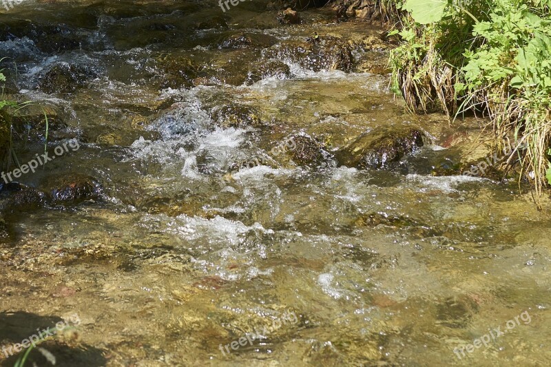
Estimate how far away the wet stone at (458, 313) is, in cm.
277.5
